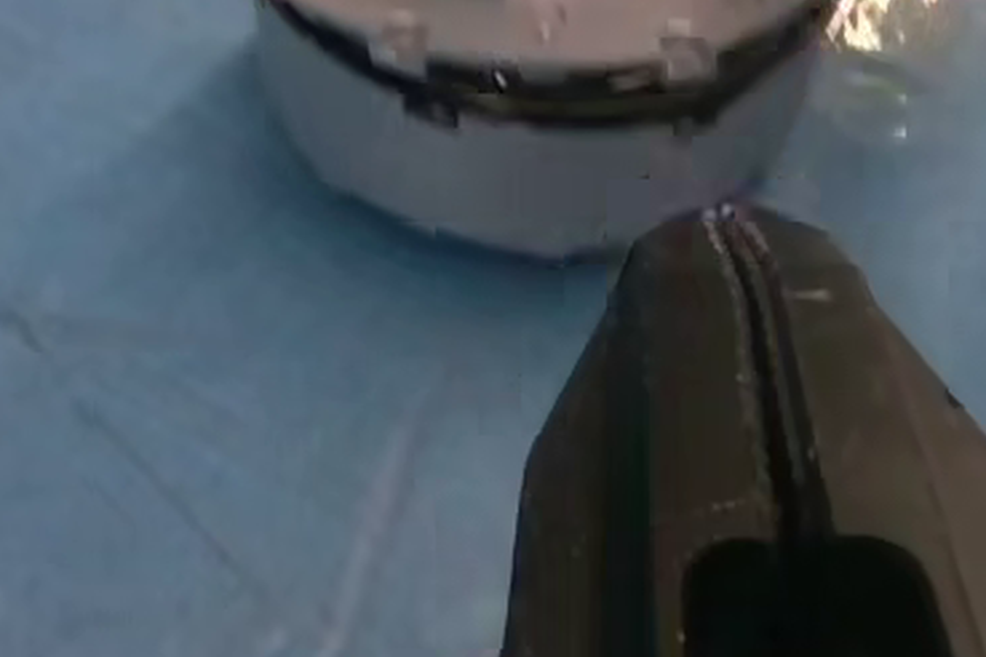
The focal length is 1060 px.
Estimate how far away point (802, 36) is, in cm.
15.2
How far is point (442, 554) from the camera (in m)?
0.132
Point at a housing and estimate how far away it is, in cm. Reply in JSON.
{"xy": [554, 46], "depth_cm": 13.4}
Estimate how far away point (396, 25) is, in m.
0.133
